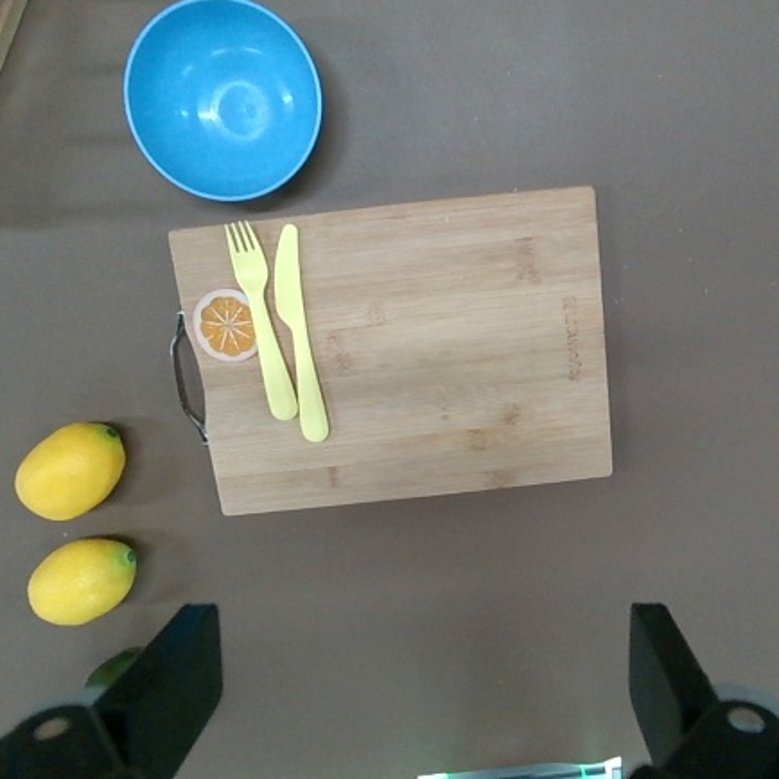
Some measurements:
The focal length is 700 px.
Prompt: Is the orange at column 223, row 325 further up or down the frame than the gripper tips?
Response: Up

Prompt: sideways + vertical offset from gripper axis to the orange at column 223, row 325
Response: 183 millimetres to the left, 52 millimetres up

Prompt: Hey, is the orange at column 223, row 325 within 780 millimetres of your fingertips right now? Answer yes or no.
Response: Yes

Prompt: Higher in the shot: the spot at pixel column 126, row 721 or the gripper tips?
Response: The gripper tips

